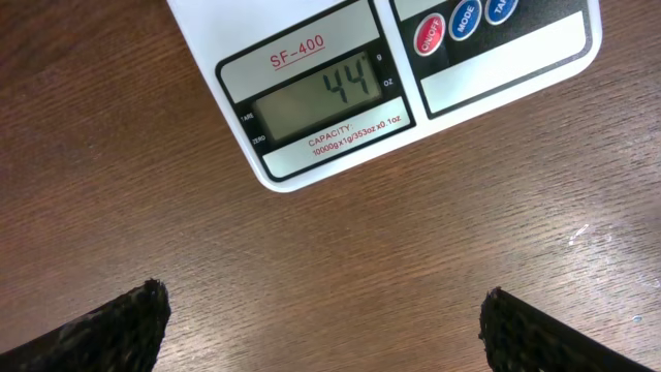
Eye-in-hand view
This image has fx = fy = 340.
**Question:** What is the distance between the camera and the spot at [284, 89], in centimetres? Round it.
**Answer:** 14

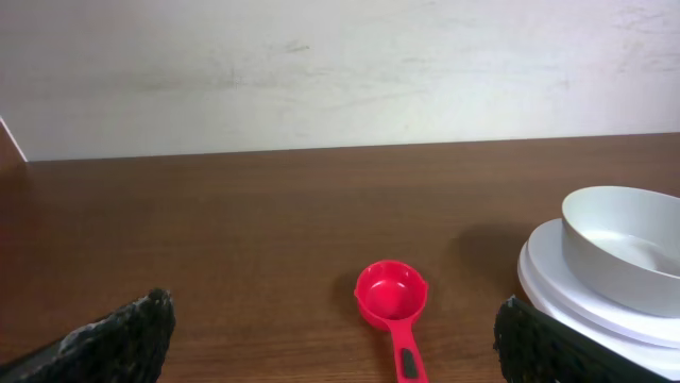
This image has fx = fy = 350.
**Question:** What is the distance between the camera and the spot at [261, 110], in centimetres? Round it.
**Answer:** 61

